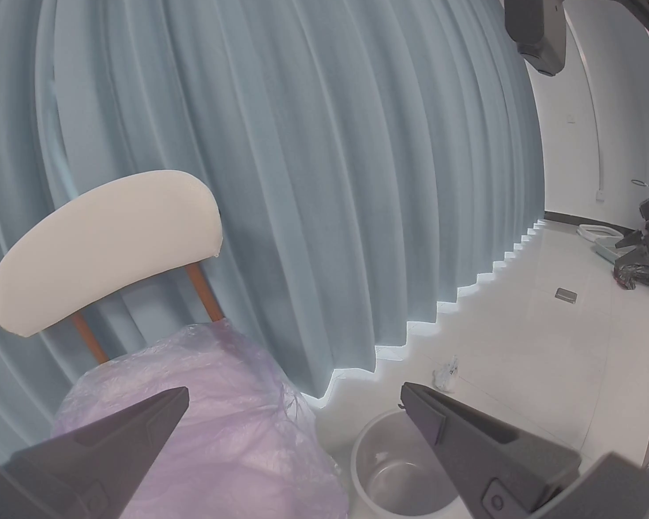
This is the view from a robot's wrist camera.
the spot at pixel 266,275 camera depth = 57 centimeters
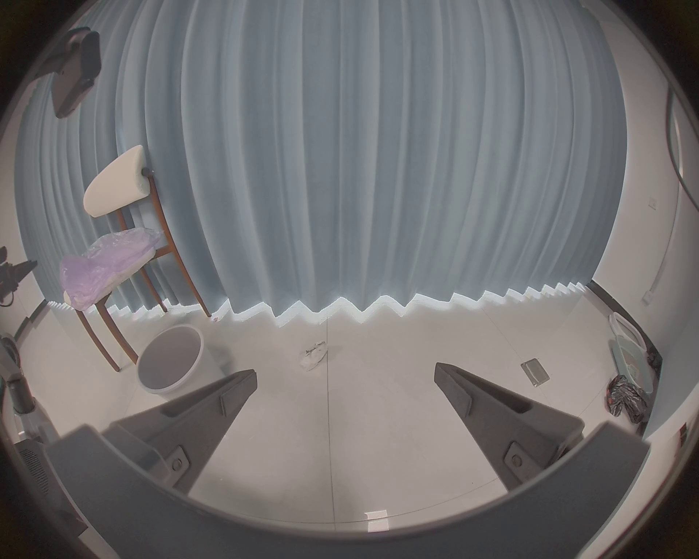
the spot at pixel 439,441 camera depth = 40 centimeters
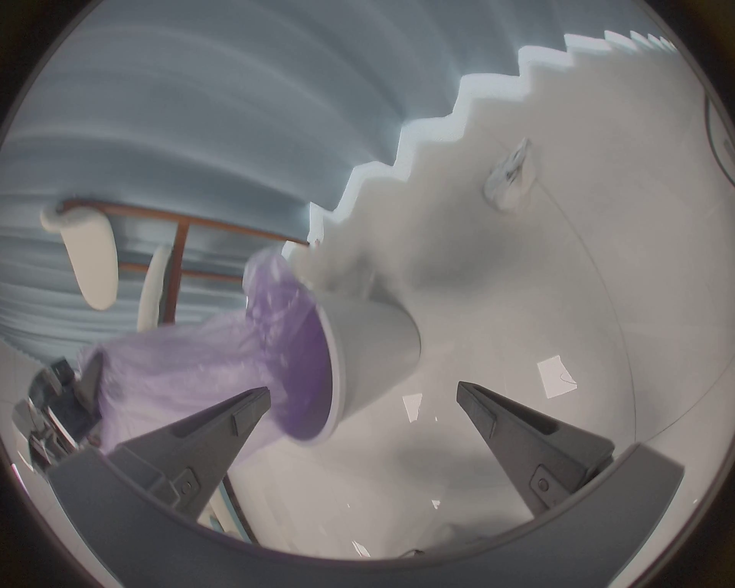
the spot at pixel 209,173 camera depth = 38 centimeters
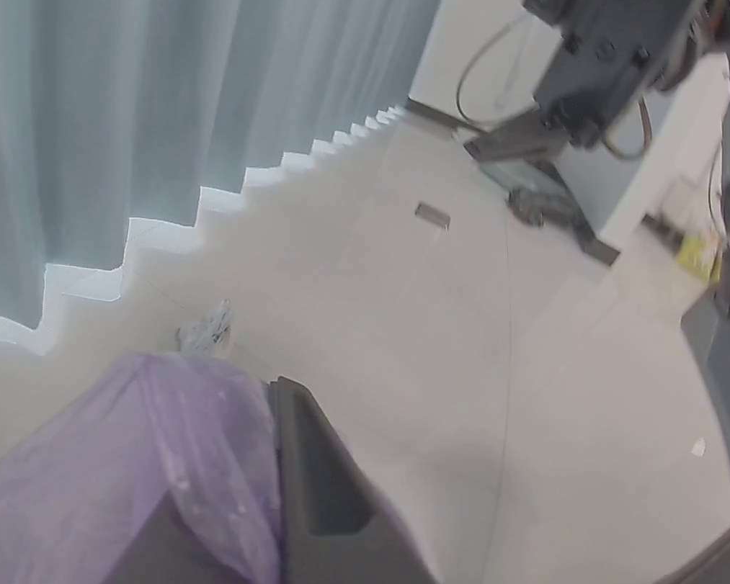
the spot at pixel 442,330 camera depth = 83 centimeters
